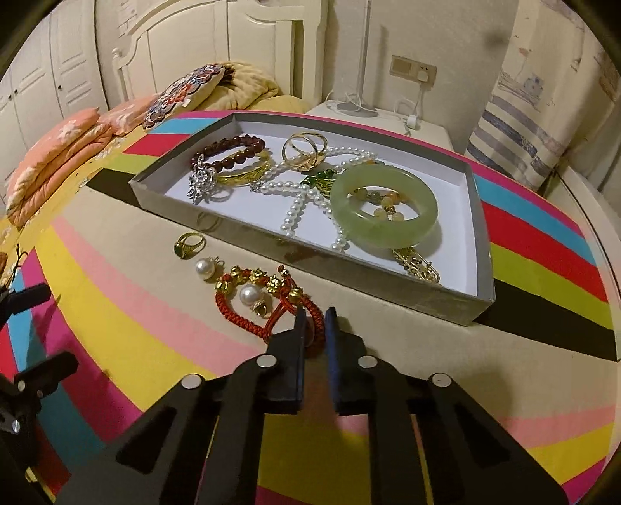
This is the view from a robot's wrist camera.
Between point (158, 218) and the pearl at (248, 294), the one lying at greater depth is point (158, 218).
In the depth comparison of the box at (481, 248) and point (441, 166), the closer one is the box at (481, 248).
Of point (321, 437) and point (249, 220), the one nearer the lens is point (321, 437).
The depth of point (255, 302) is 12.8 cm.
Of point (316, 94) and point (245, 304), nearest the camera position is point (245, 304).
